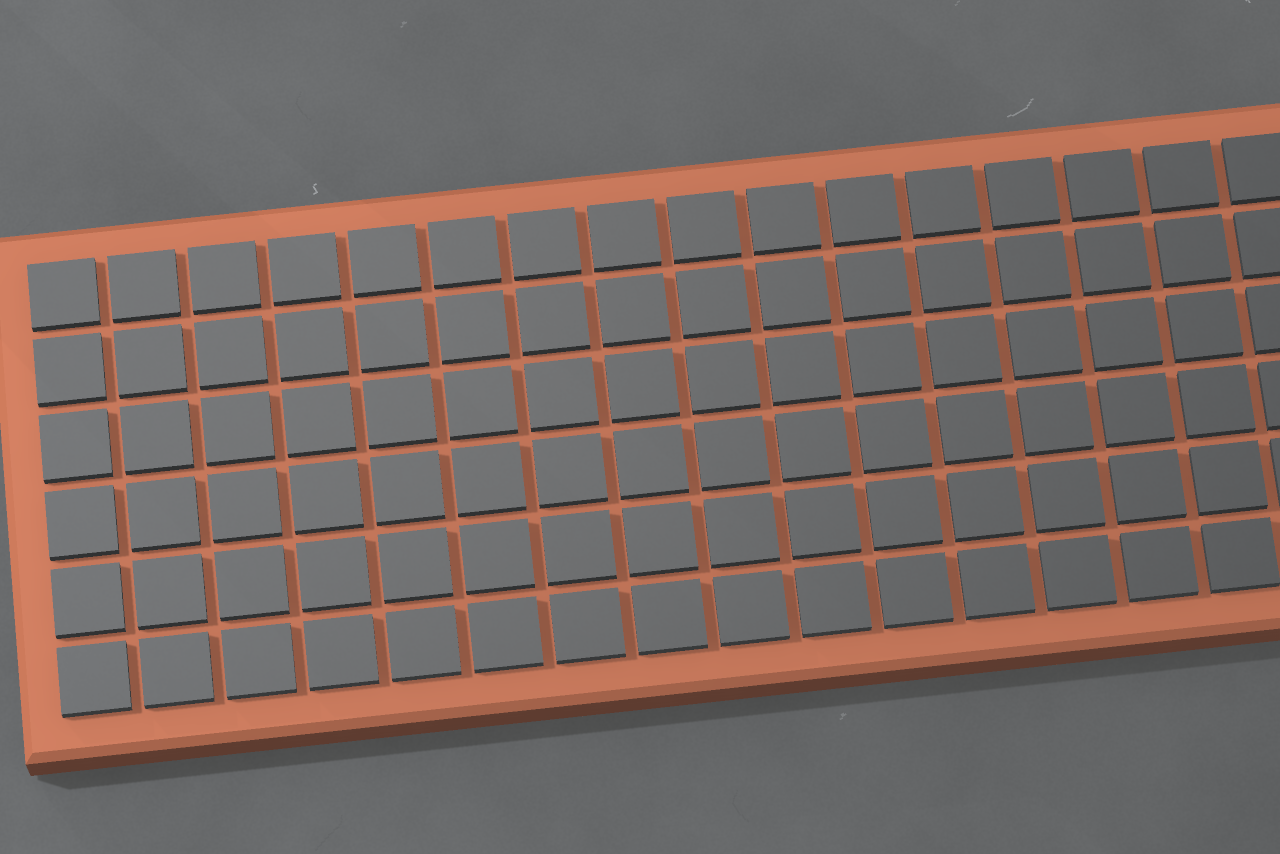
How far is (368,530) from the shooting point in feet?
3.89

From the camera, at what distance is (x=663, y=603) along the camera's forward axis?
3.855 feet

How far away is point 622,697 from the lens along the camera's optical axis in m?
1.17

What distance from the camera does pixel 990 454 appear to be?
1.19m

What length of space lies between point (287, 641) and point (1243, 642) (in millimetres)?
222

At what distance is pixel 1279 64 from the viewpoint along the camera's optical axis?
1.24m

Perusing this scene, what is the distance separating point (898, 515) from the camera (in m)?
1.18

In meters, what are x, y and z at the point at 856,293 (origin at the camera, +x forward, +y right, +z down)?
(1.200, 0.051, -0.031)

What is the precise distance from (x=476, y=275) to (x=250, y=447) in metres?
0.07

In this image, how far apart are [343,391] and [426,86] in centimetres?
8.8

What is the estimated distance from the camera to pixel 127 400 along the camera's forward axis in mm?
1195

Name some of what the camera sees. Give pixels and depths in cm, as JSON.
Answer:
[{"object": "keyboard", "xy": [643, 438], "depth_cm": 118.8}]

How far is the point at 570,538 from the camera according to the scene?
118.0 cm

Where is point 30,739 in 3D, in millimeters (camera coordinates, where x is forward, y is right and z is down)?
(1169, -140, 72)

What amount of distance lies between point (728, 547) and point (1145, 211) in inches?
5.14
